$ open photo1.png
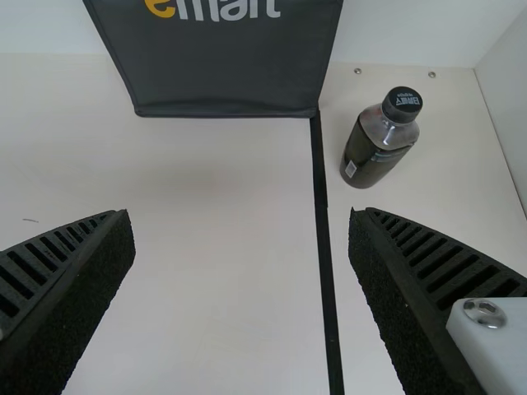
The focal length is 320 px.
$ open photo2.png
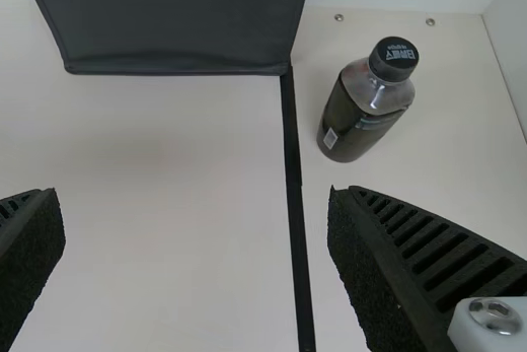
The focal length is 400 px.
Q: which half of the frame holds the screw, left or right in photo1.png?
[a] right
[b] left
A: [a] right
